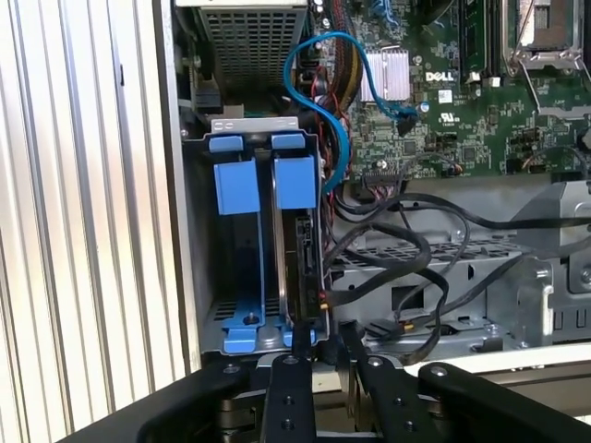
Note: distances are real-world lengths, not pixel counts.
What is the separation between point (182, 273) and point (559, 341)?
282 millimetres

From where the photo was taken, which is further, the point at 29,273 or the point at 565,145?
the point at 565,145

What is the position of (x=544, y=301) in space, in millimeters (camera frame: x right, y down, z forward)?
(143, 43, 207)

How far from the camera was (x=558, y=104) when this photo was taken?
348 mm

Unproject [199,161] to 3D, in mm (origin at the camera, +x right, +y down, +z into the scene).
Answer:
(-53, -36, 202)

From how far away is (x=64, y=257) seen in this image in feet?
1.063

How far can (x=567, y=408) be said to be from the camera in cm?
20.2

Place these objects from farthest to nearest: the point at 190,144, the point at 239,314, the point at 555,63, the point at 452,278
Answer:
the point at 555,63 → the point at 452,278 → the point at 239,314 → the point at 190,144

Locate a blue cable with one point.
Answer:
[321,37]

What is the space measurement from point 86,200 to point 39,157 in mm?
53

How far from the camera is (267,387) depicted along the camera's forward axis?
0.100m

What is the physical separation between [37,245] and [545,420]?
373mm

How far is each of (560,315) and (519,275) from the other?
0.082 meters

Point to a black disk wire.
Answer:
(331, 301)

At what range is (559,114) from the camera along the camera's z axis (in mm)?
313

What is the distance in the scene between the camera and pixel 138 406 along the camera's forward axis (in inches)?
3.35

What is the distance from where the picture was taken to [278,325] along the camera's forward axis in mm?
211

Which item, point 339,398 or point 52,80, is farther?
point 52,80

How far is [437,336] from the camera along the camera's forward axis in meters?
0.185
